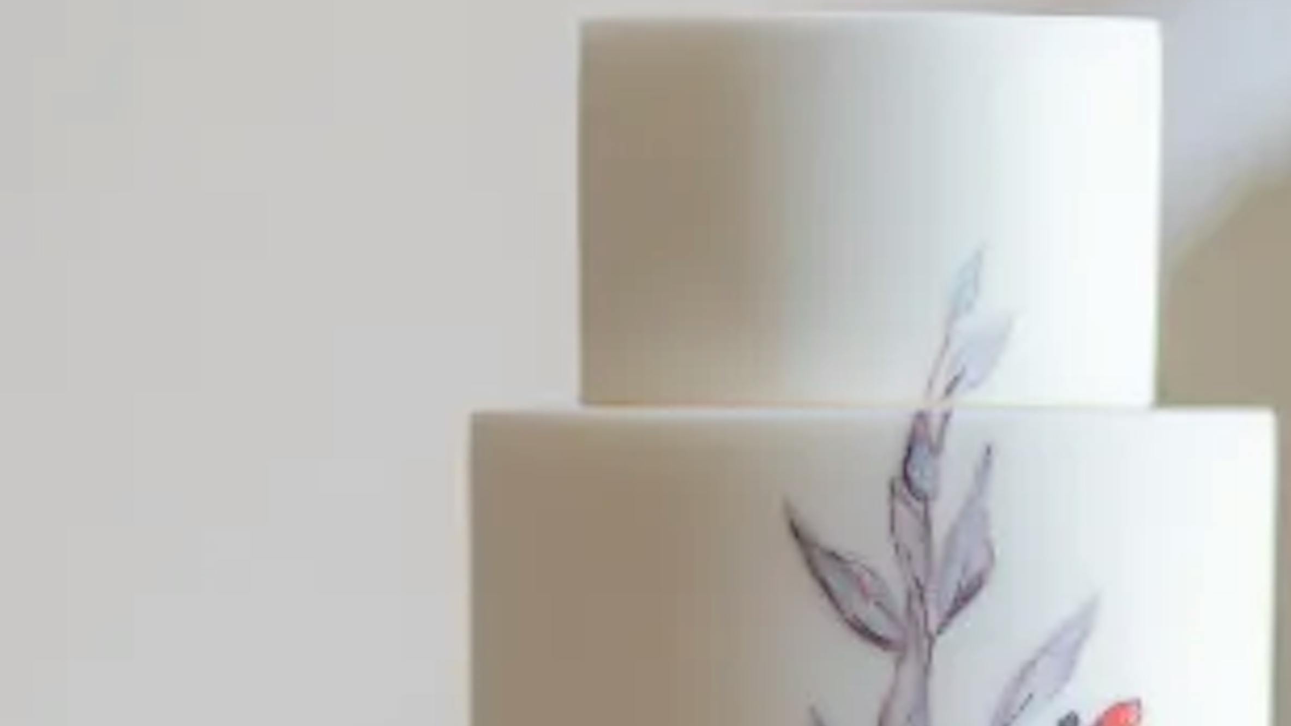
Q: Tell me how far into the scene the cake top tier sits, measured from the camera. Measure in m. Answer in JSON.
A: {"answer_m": 1.51}
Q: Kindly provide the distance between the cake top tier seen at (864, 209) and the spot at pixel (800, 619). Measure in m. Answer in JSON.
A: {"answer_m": 0.08}
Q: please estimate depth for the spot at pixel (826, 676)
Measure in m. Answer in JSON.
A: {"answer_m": 1.51}
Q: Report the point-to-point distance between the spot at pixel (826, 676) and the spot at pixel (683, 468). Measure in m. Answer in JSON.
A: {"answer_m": 0.05}
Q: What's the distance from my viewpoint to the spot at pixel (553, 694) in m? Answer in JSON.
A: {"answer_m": 1.52}
